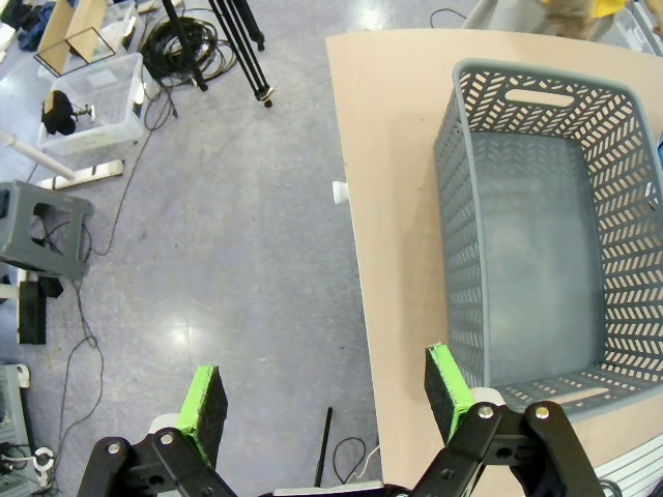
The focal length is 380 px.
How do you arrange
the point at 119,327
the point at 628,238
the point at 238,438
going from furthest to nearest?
1. the point at 119,327
2. the point at 238,438
3. the point at 628,238

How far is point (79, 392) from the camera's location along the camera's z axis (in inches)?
48.14

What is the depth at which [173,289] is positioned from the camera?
1271mm

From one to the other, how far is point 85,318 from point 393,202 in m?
1.411

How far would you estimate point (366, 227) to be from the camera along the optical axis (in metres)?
0.385

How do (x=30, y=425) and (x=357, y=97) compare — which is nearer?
(x=357, y=97)

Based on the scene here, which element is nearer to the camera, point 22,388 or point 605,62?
point 605,62

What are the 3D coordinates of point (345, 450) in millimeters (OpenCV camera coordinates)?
(51, 682, 1156)

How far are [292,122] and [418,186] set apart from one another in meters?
1.067

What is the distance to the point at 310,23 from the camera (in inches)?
55.97

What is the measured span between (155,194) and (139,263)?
10.79 inches

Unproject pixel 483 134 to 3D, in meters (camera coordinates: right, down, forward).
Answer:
(0.175, -0.134, 0.390)

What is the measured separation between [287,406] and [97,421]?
81.5 cm

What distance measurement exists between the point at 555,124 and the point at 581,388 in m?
0.288

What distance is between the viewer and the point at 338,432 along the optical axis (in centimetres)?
116.7

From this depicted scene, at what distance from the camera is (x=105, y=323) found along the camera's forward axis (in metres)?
1.264

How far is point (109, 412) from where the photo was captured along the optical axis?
1.208 meters

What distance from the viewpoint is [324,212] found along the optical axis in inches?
50.61

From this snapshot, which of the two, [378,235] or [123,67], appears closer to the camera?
[378,235]

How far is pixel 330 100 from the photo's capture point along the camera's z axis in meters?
1.353

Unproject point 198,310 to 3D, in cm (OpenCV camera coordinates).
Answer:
(-46.5, 20.8, 125.6)

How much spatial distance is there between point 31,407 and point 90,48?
164.4cm

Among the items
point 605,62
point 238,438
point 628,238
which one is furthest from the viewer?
point 238,438
